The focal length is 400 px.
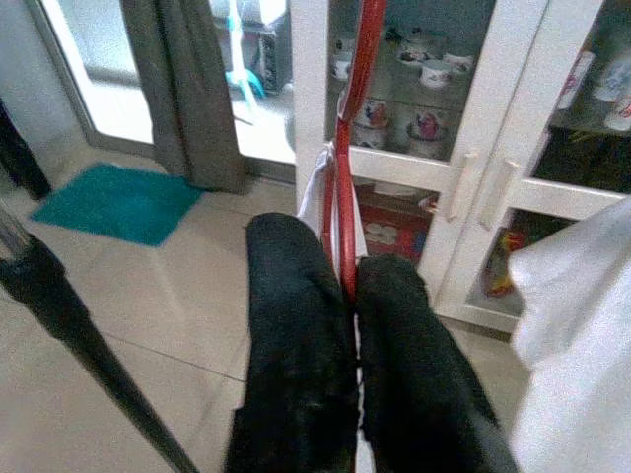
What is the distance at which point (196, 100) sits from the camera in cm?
103.1

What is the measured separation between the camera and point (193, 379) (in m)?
0.907

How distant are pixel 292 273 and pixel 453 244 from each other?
79.7 centimetres

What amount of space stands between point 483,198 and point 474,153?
9.3 cm

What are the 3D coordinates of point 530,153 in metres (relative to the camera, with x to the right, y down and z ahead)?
(0.354, -0.127, 0.634)

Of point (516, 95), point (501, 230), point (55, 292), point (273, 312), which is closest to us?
point (273, 312)

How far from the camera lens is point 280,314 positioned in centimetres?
6.3

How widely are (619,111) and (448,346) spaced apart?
2.515ft

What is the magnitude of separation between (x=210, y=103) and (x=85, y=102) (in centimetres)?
67.3

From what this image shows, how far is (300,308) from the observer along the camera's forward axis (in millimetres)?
64

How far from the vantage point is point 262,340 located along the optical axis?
6.0cm

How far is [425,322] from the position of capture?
66mm

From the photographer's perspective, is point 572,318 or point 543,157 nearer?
point 572,318

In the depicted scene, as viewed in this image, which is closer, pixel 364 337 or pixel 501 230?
pixel 364 337

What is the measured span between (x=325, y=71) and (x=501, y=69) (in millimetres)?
272

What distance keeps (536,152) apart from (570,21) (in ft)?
0.668

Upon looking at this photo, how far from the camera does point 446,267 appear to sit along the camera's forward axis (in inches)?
33.81

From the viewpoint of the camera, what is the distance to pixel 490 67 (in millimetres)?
582

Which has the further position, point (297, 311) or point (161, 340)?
point (161, 340)

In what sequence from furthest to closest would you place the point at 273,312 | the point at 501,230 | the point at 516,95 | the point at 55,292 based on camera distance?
the point at 501,230 → the point at 516,95 → the point at 55,292 → the point at 273,312

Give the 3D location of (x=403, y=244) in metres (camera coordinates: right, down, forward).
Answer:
(0.245, 0.035, 1.054)

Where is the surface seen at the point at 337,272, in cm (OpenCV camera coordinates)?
(0.6, 0.9, 8.7)

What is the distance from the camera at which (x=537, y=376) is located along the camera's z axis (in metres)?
0.335
